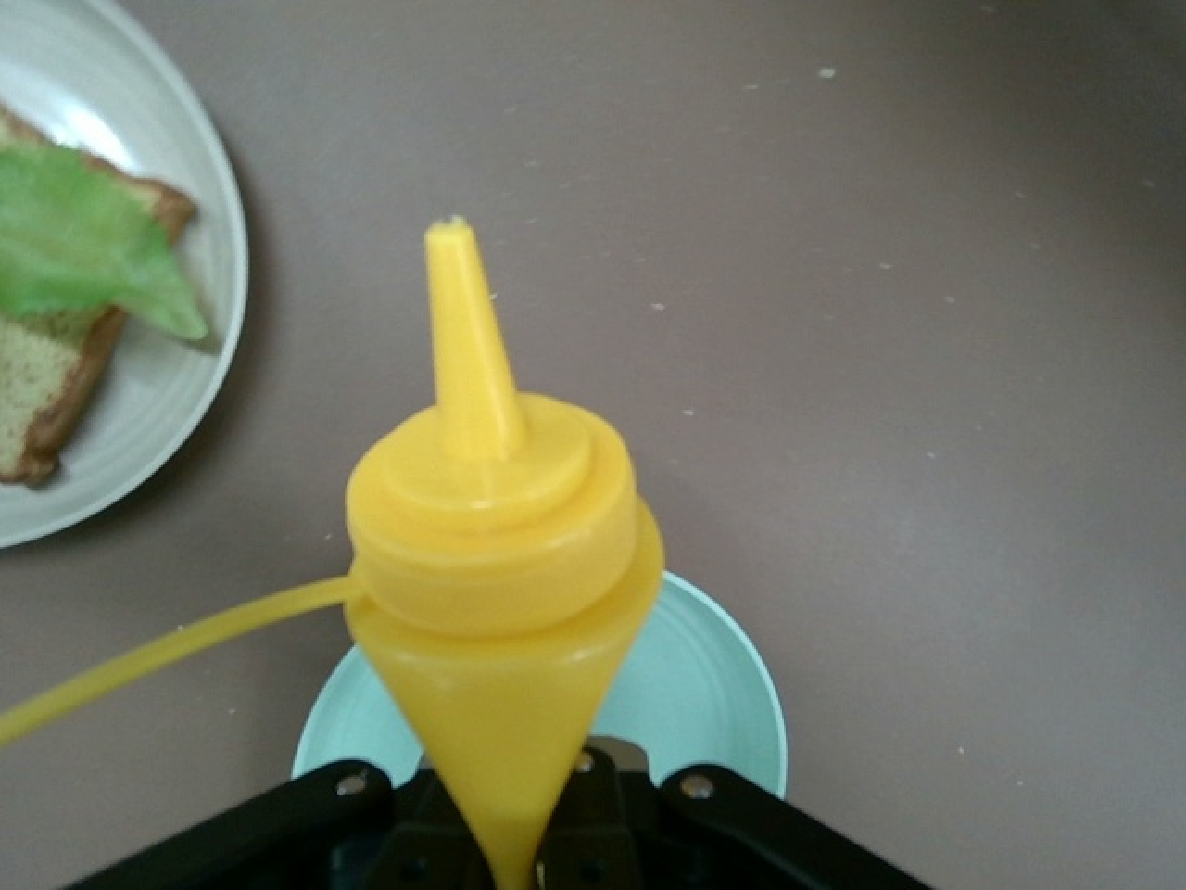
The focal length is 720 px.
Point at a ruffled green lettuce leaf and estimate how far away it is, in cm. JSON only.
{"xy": [84, 245], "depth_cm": 23.0}
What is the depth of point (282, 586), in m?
0.28
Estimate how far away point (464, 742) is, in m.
0.10
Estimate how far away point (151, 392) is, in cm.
25.6
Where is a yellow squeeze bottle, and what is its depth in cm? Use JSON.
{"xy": [508, 564], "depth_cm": 8.5}
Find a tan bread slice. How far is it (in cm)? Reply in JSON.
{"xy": [56, 353], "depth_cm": 24.0}
